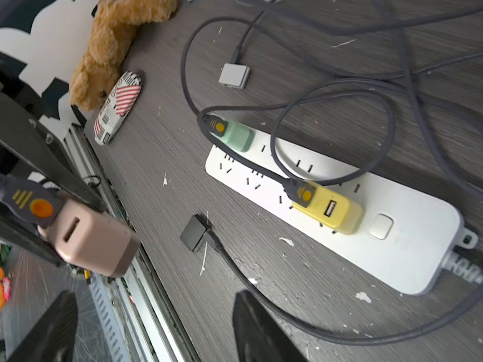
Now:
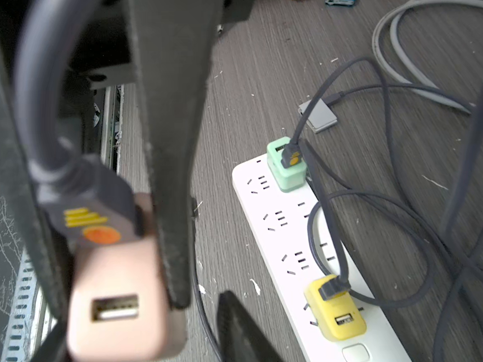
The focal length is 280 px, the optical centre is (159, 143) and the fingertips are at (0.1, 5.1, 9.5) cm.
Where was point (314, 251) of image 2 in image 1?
[291, 174]
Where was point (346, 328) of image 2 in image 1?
[336, 213]
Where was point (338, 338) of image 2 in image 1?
[341, 227]
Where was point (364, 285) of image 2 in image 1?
[345, 166]
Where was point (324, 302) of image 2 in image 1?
[309, 208]
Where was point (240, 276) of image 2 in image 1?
[271, 243]
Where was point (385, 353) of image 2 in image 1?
[401, 204]
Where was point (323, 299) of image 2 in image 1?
[307, 207]
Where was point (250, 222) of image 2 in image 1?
[244, 194]
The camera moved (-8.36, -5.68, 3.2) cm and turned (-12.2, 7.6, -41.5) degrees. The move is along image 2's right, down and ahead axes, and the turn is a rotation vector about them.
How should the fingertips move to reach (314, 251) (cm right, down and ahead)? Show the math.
Match in image 1: (291, 174)
Lens distortion: small
With the camera's turn undone = (291, 174) rotated by (12.2, -7.6, 41.5) degrees = (219, 181)
Disparity in x = 219 - 314 = -95 px
Pixels from centre = 219 - 159 = 60 px
Depth = (focal length * move right - pixels from centre * move ahead) / disparity = (280 * (-8.36) - 60 * 3.2) / (-95) = (-2340.8 - 192) / (-95) = -2532.8 / (-95) = 26.7 cm
Right of the camera ~ 14.9 cm
Down from the camera ~ 9.6 cm
From the fingertips = (right, down, depth) - fingertips = (14.9, 9.6, 26.7) - (0.1, 5.1, 9.5) = (14.8, 4.5, 17.2) cm
If I closed now, would that point be between the fingertips? no
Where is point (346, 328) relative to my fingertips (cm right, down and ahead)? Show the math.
Match in image 1: (336, 213)
Lens distortion: small
With the camera's turn undone = (336, 213) rotated by (12.2, -7.6, 41.5) degrees = (222, 230)
Disparity in x = 222 - 346 = -124 px
Pixels from centre = 222 - 159 = 63 px
Depth = (focal length * move right - pixels from centre * move ahead) / disparity = (280 * (-8.36) - 63 * 3.2) / (-124) = (-2340.8 - 201.6) / (-124) = -2542.4 / (-124) = 20.5 cm
Right of the camera ~ 13.7 cm
Down from the camera ~ 12.6 cm
From the fingertips = (right, down, depth) - fingertips = (13.7, 12.6, 20.5) - (0.1, 5.1, 9.5) = (13.6, 7.5, 11.0) cm
If I closed now, would that point be between the fingertips? no
